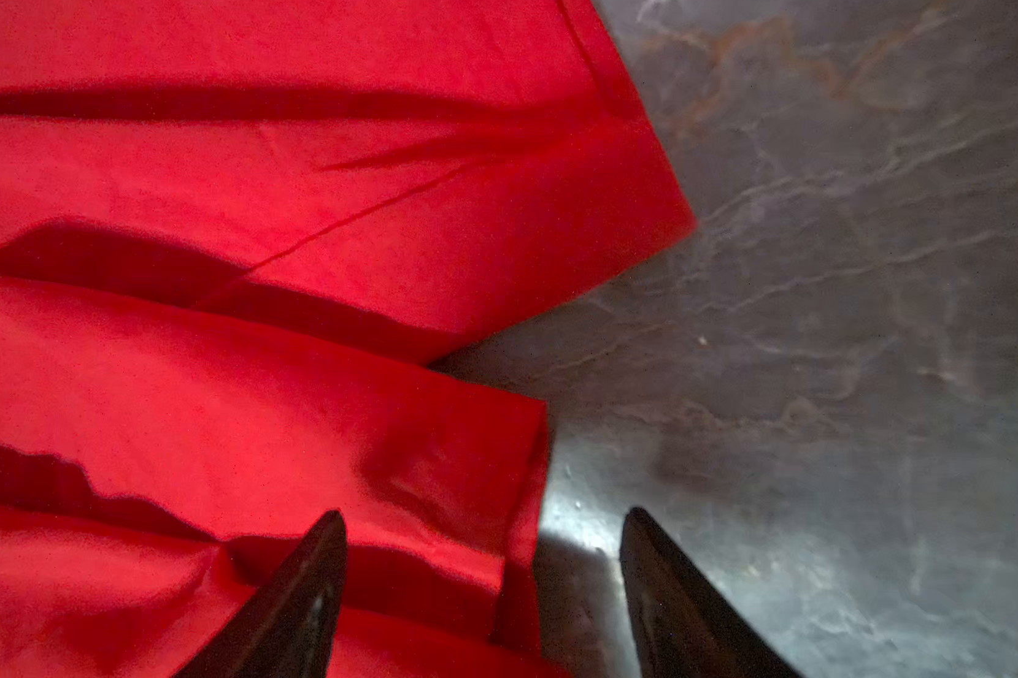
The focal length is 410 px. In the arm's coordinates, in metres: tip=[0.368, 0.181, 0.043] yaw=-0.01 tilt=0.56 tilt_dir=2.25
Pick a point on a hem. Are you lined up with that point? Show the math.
Hem: pixel (534, 452)
Going straight down, the gripper lands at: (503, 494)
Gap right in the image ≈ 0.008 m
Gap up in the image ≈ 0.011 m
Image right, in the arm's axes = (cos(yaw), sin(yaw)) = (cos(-0.01), sin(-0.01)) = (1.000, -0.010)
Image up, in the arm's axes = (-sin(yaw), cos(yaw)) = (0.010, 1.000)
Move = gap right × image right + gap up × image up = 0.008 × (1.000, -0.010) + 0.011 × (0.010, 1.000) = (0.008, 0.011) m
Target = tip + move = (0.368, 0.181) + (0.008, 0.011) = (0.376, 0.192) m
Distance to move = √(0.008² + 0.011²) = 0.014 m
Lined up (within 0.02 m)? 0.014 < 0.02, so yes
